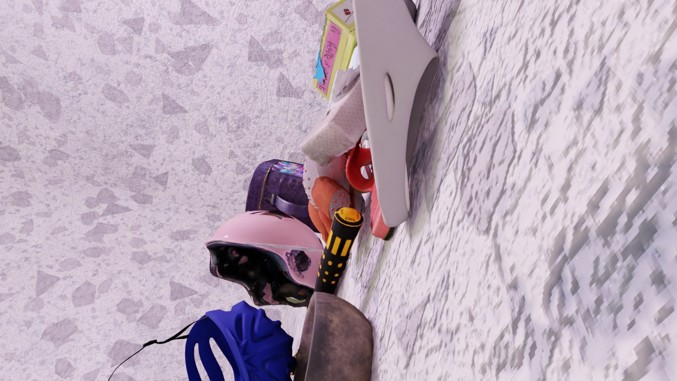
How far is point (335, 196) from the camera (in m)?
0.692
